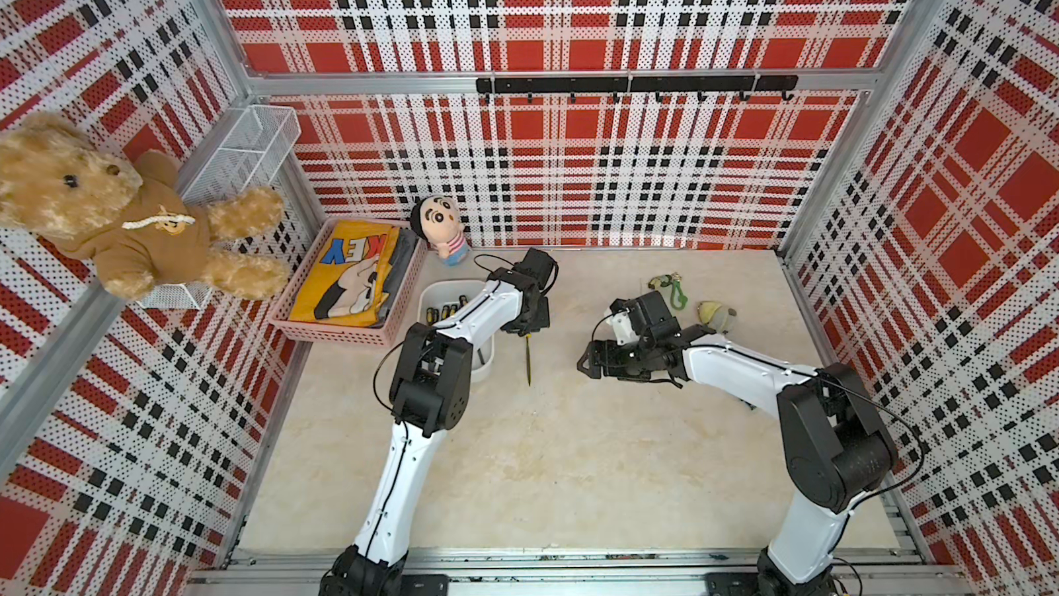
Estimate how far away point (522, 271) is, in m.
0.88
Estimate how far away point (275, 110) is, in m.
0.90
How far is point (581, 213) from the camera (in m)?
1.22
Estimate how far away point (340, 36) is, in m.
0.86
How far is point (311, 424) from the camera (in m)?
0.95
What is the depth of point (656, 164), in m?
1.10
